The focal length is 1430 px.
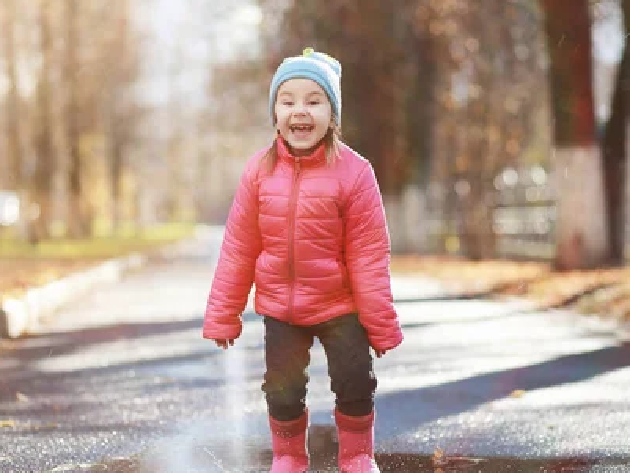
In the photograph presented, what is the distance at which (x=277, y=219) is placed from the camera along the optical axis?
5.55 meters

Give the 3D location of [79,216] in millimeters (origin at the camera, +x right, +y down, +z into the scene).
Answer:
(-8550, -741, 51743)

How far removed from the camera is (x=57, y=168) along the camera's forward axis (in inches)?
2027

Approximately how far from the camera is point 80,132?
5243cm

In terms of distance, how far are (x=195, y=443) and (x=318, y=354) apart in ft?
15.7

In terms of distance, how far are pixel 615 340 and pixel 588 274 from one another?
22.3 ft

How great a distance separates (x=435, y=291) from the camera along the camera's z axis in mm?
20166

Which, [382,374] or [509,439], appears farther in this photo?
[382,374]

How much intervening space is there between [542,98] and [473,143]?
563 centimetres

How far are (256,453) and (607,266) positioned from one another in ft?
44.1

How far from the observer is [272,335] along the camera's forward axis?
223 inches

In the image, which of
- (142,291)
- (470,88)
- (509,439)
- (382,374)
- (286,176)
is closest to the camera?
(286,176)

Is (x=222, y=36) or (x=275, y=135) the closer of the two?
(x=275, y=135)

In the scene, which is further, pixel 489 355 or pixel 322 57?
pixel 489 355

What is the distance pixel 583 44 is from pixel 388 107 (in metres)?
12.7

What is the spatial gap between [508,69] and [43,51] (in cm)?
1666

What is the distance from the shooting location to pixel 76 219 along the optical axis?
51.6m

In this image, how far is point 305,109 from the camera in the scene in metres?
5.50

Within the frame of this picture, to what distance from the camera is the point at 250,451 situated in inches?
263

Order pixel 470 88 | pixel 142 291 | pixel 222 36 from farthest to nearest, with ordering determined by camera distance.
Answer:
pixel 222 36
pixel 470 88
pixel 142 291

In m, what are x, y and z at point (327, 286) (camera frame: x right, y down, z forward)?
(0.05, 0.19, 5.55)

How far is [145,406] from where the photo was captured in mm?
8551

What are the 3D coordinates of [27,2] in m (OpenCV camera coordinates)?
(-7.87, -6.41, 39.02)
